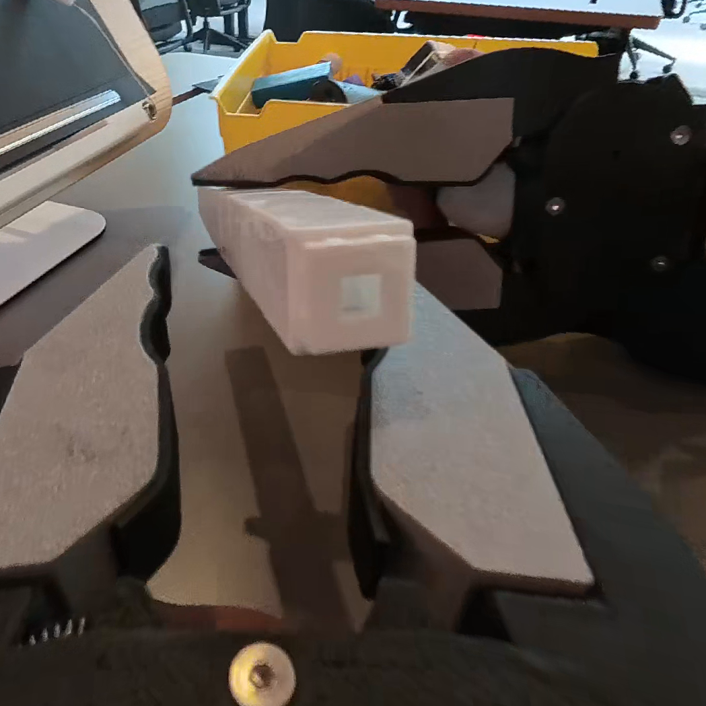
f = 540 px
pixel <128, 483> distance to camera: 70 mm
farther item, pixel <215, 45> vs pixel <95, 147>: pixel <215, 45>
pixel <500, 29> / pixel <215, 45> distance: 2956 mm
